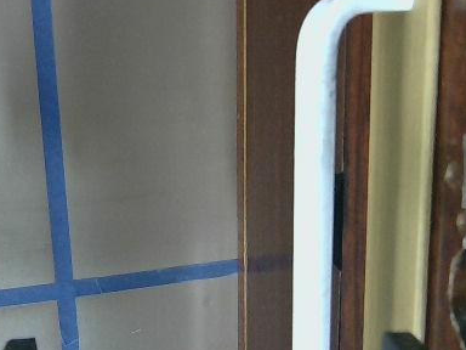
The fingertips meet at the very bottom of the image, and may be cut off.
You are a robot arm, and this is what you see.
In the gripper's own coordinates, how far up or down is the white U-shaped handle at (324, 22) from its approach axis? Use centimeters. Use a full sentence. In the gripper's frame, the vertical correction needed to align with the white U-shaped handle at (324, 22) is 9.2 centimeters up.
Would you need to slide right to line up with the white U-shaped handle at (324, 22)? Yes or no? Yes
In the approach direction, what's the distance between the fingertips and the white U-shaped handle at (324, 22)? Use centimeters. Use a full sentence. For the fingertips to be even with the white U-shaped handle at (324, 22), the arm must advance 0.9 centimeters.
